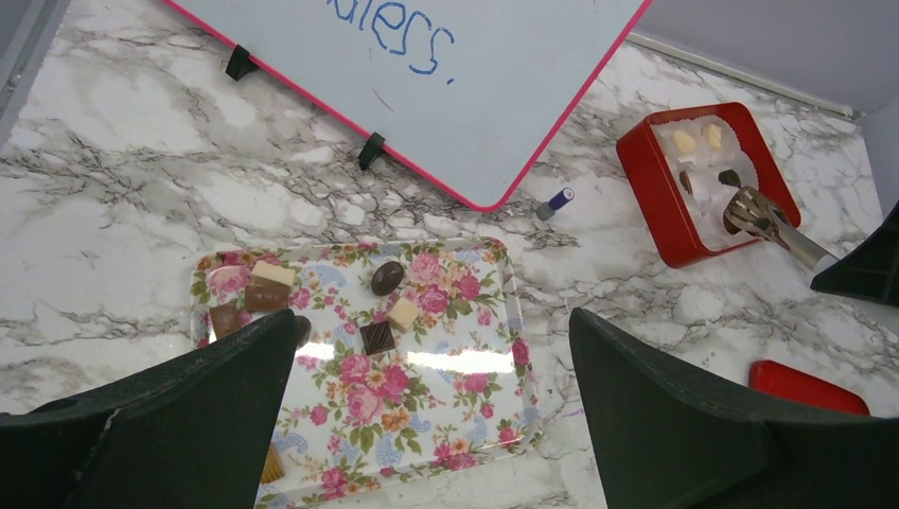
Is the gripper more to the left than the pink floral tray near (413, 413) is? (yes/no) No.
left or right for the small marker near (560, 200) Right.
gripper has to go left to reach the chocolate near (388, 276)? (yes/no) Yes.
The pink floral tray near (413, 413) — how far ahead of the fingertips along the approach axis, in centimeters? Roughly 8.0cm.
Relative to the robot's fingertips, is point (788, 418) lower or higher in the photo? Lower.
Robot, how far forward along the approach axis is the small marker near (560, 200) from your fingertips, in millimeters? Roughly 277mm.
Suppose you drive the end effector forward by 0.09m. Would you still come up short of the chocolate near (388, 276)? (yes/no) Yes.
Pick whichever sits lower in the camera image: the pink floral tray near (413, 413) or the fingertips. The pink floral tray near (413, 413).
